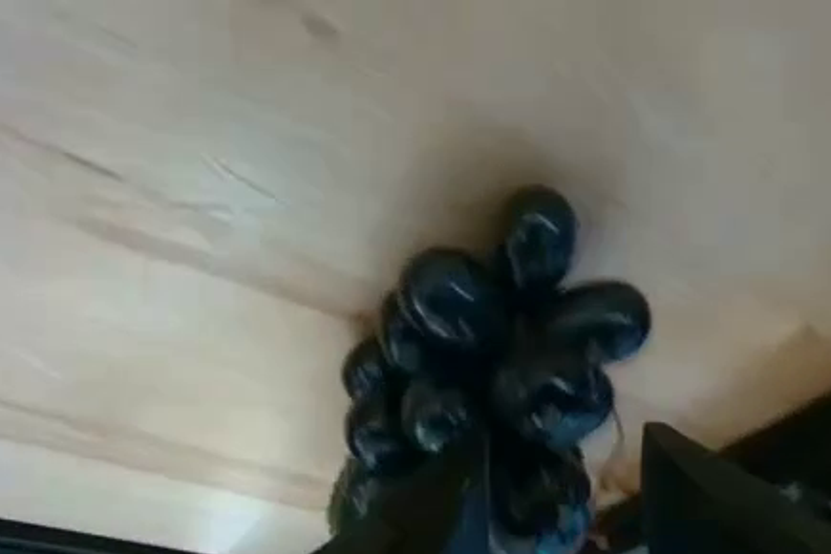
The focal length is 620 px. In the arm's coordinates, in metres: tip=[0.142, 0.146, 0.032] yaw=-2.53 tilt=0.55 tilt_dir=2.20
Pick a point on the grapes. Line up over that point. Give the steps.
Grapes: pixel (486, 400)
Where the gripper would land: (561, 433)
Offset right in the image: about -0.014 m
Offset up in the image: about 0.000 m
Image right, in the arm's axes = (cos(yaw), sin(yaw)) = (cos(-2.53), sin(-2.53)) = (-0.819, -0.574)
Image up, in the arm's axes = (-sin(yaw), cos(yaw)) = (0.574, -0.819)
Move = offset right * image right + offset up * image up = -0.014 * (-0.819, -0.574) + 0.000 * (0.574, -0.819) = (0.011, 0.008) m
New position = tip + move = (0.142, 0.146) + (0.011, 0.008) = (0.153, 0.154) m
Distance to move = sqrt(0.011^2 + 0.008^2) = 0.014 m
Lined up to begin with (within 0.02 m)? 0.014 < 0.02, so yes
